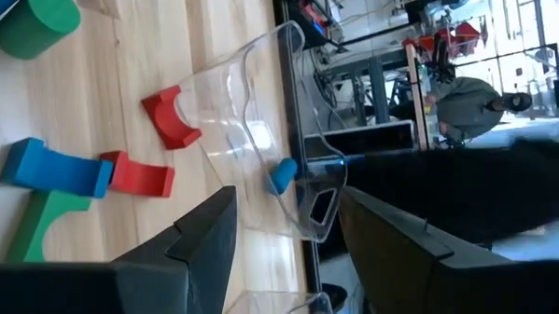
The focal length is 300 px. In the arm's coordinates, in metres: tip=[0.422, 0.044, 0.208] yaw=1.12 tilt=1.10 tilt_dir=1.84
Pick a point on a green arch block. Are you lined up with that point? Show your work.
Green arch block: at (51, 203)
Where the gripper would land if lowered straight down: (65, 211)
Offset right in the picture ~ -0.010 m
Offset up in the picture ~ 0.005 m
Picture right, in the arm's axes = (cos(yaw), sin(yaw)) = (cos(1.12), sin(1.12)) = (0.436, 0.900)
Picture up, in the arm's axes = (-sin(yaw), cos(yaw)) = (-0.900, 0.436)
Move = offset right * picture right + offset up * picture up = -0.010 * (0.436, 0.900) + 0.005 * (-0.900, 0.436) = (-0.009, -0.007) m
Goal = tip + move = (0.422, 0.044) + (-0.009, -0.007) = (0.413, 0.037) m
Length of the move = sqrt((-0.009)**2 + (-0.007)**2) = 0.011 m
Lined up (within 0.02 m)? 0.011 < 0.02, so yes
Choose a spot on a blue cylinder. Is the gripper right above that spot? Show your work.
Blue cylinder: at (284, 172)
Where the gripper would land if lowered straight down: (65, 211)
Offset right in the picture ~ 0.300 m
Offset up in the picture ~ 0.074 m
Picture right, in the arm's axes = (cos(yaw), sin(yaw)) = (cos(1.12), sin(1.12)) = (0.436, 0.900)
Picture up, in the arm's axes = (-sin(yaw), cos(yaw)) = (-0.900, 0.436)
Move = offset right * picture right + offset up * picture up = 0.300 * (0.436, 0.900) + 0.074 * (-0.900, 0.436) = (0.064, 0.302) m
Goal = tip + move = (0.422, 0.044) + (0.064, 0.302) = (0.486, 0.346) m
Length of the move = sqrt(0.064**2 + 0.302**2) = 0.309 m
Lined up (within 0.02 m)? 0.309 >= 0.02, so no
